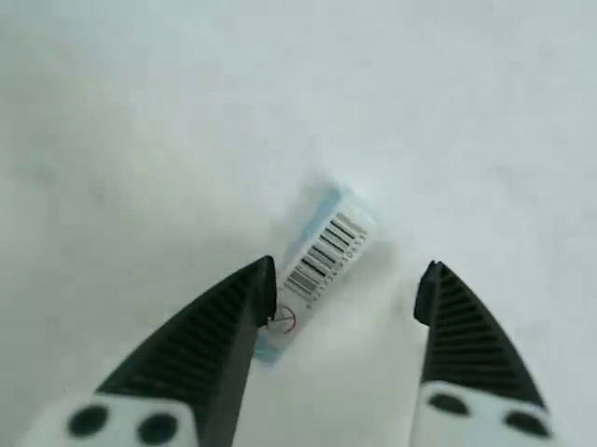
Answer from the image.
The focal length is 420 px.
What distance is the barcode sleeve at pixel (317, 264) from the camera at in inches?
6.0 inches or so.
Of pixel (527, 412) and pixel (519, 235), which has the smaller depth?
Pixel (527, 412) is closer to the camera.
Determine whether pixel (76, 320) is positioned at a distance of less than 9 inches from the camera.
Yep
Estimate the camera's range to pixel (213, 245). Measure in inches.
The camera is 6.0 inches from pixel (213, 245).
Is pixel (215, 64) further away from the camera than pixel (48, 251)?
Nope
